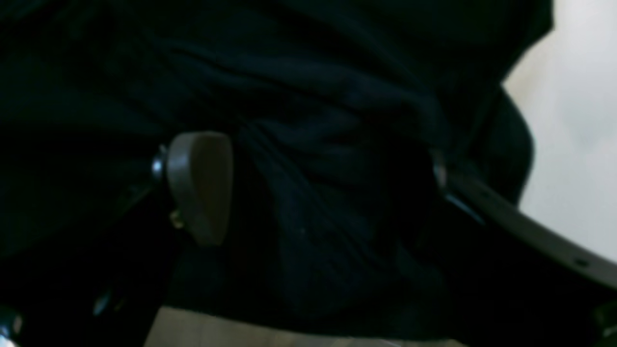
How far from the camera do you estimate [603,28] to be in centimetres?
14.0

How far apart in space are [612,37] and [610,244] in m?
0.117

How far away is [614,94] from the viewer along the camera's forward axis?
5.65 inches

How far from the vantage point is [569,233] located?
14.8 centimetres

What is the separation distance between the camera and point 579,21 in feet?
0.454

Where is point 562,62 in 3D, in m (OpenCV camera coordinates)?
(0.136, -0.060, 0.139)

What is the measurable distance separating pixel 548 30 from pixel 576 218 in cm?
10.5

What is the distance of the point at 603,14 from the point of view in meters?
0.139

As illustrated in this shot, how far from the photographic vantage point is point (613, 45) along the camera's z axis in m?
0.141

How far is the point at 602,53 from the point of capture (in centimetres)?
14.1

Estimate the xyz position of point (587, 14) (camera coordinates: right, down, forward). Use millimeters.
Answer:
(150, -86, 138)

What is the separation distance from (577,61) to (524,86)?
38 mm

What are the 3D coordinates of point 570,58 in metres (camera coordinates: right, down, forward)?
(0.141, -0.062, 0.140)

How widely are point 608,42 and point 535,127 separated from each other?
2.50 inches

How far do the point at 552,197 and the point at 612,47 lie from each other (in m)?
0.089

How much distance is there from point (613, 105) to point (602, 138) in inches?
0.75

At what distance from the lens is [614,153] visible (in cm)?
14.7

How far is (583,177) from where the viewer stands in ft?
0.478
